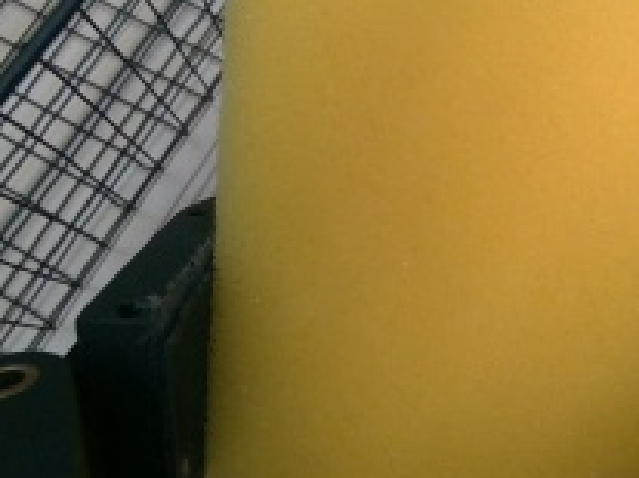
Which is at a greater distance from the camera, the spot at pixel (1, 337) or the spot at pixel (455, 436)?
The spot at pixel (1, 337).
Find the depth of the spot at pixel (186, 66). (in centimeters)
~21.7 cm.
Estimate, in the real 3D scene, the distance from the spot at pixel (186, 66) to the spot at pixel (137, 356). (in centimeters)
~16.3 cm.
